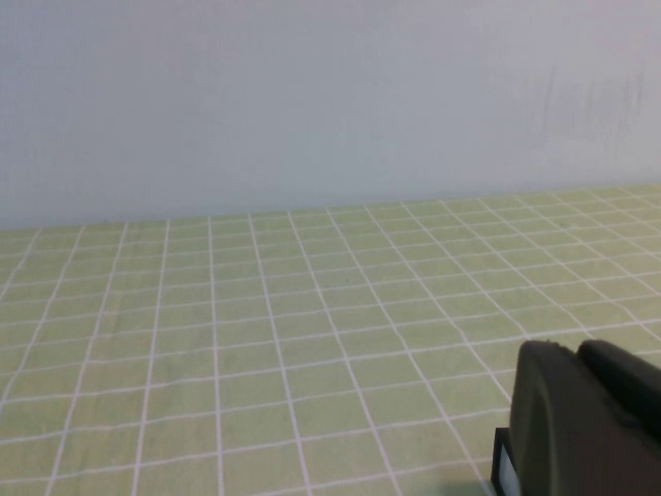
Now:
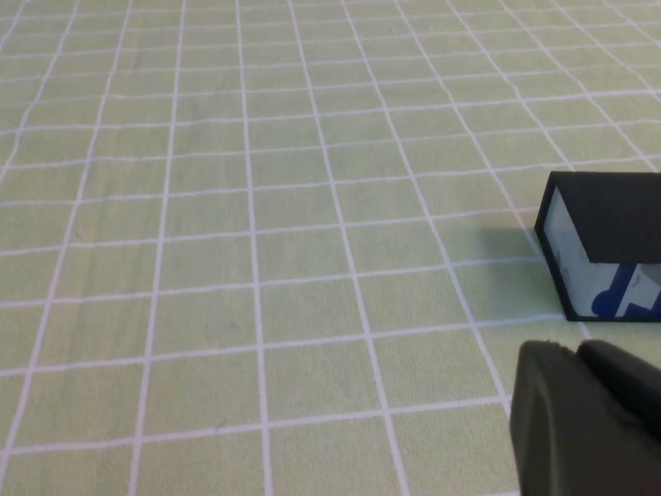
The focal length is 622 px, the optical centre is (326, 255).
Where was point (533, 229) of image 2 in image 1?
[490, 481]
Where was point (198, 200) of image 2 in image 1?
[169, 469]
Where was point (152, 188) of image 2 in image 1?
[125, 458]
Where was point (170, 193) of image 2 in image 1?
[142, 463]
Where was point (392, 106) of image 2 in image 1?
[352, 356]
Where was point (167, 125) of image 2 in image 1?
[143, 388]
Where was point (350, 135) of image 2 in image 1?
[314, 388]
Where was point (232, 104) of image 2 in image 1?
[205, 362]
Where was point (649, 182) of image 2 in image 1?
hidden
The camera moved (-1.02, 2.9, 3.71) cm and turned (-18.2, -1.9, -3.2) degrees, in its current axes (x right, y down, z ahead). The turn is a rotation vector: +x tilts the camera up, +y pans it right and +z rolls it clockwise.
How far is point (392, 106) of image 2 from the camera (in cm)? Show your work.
Match in image 1: (352, 356)
Lens distortion: small
With the camera's turn undone = (352, 356) rotated by (18.2, 1.9, 3.2) degrees = (373, 159)
Parallax in y = 159 - 106 = 53 px
Pixels from centre = 159 - 255 = -96 px
Depth = (focal length × move down - pixels from centre × move ahead) / parallax = (622 × 2.9 - (-96) × 3.71) / 53 = (1803.8 - (-356.16)) / 53 = 2159.96 / 53 = 40.8 cm
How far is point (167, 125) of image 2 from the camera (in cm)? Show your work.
Match in image 1: (143, 388)
Lens distortion: small
With the camera's turn undone = (143, 388) rotated by (18.2, 1.9, 3.2) degrees = (166, 178)
Parallax in y = 178 - 125 = 53 px
Pixels from centre = 178 - 255 = -77 px
Depth = (focal length × move down - pixels from centre × move ahead) / parallax = (622 × 2.9 - (-77) × 3.71) / 53 = (1803.8 - (-285.67)) / 53 = 2089.47 / 53 = 39.4 cm
